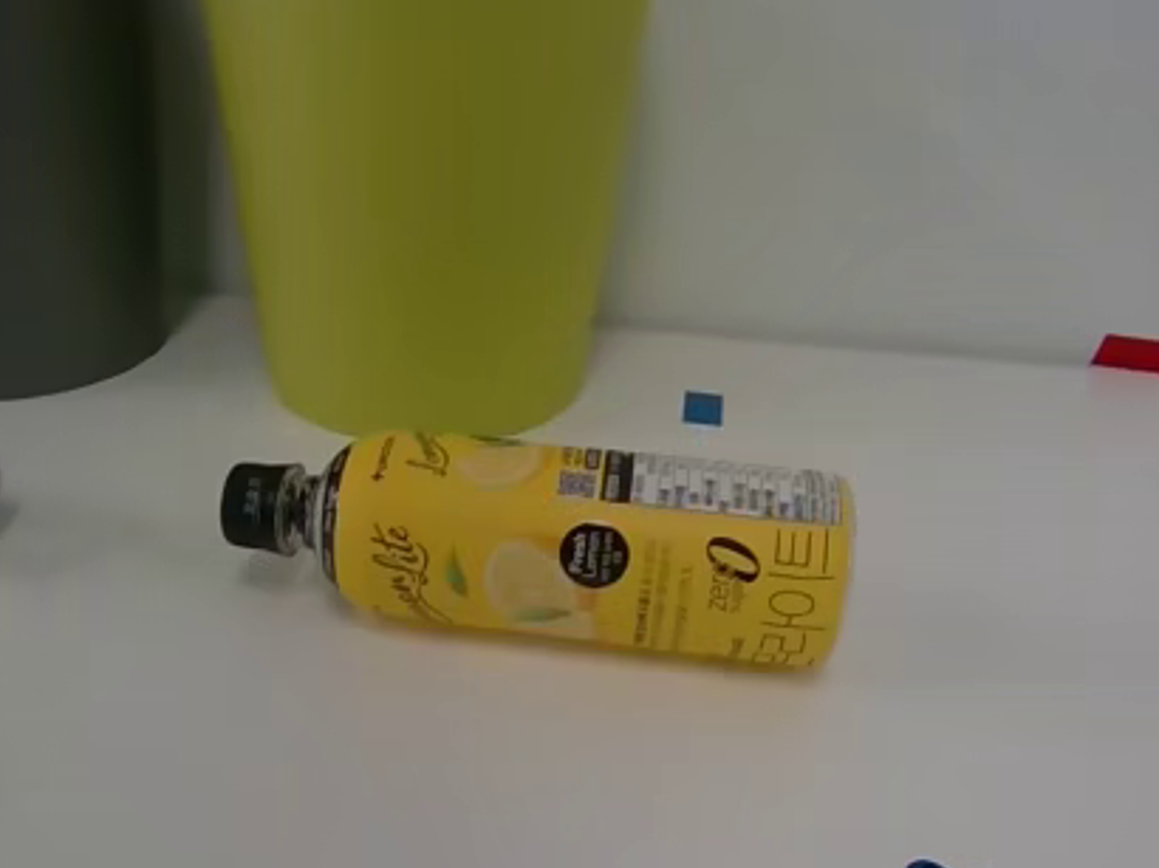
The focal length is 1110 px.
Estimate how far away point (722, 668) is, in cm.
37.4
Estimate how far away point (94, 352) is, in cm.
54.5
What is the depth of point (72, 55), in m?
0.467
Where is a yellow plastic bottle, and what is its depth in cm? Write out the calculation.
Location: (481, 535)
Edge pixels: (221, 509), (845, 574)
Span in pixels = sqrt((845 - 221)^2 + (574 - 509)^2) = 627 px
Actual span ≈ 20.4 cm
Depth = focal length * actual span / span in pixels = 1110 * 20.4 / 627 = 36.1 cm
